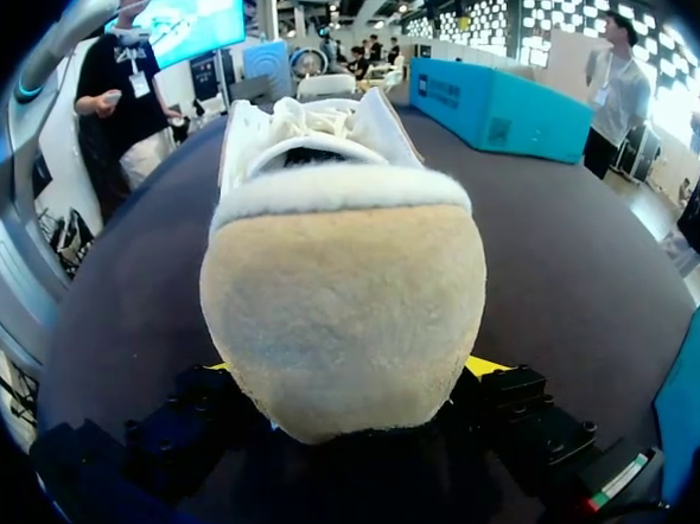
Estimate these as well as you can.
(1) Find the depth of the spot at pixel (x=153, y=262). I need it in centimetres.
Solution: 19.9 cm
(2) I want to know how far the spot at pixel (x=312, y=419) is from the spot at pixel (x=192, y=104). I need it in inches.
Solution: 177.2 in
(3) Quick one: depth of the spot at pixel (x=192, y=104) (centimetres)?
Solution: 279.4 cm
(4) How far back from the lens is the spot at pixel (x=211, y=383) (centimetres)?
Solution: 7.1 cm
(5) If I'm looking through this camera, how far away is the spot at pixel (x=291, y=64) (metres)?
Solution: 2.320 m
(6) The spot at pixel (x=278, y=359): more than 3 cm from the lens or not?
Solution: yes
